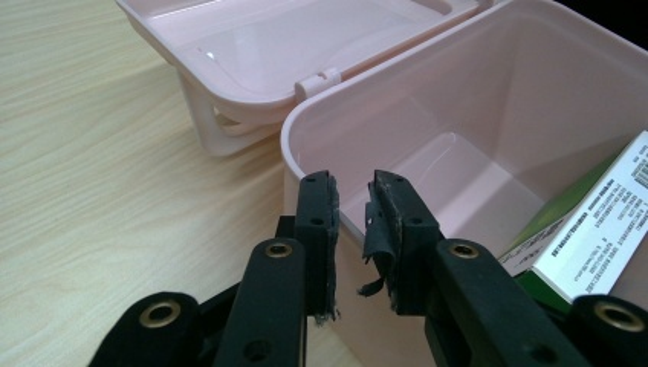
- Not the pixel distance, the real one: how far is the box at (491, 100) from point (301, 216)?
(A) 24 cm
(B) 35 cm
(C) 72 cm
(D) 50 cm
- A
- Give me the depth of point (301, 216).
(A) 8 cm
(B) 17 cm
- A
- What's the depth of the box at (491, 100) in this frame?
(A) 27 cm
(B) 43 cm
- A
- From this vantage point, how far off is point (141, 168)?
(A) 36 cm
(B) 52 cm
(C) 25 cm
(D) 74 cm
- C
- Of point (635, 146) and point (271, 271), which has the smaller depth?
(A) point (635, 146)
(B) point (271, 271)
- B
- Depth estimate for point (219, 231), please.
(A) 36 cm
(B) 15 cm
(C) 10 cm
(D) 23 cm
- D
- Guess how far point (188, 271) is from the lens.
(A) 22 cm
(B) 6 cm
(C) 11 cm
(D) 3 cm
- A
